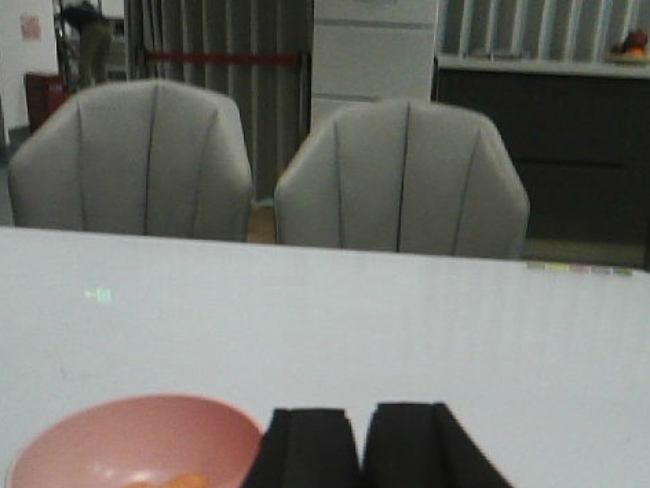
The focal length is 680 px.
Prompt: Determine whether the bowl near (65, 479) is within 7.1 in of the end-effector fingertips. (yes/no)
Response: No.

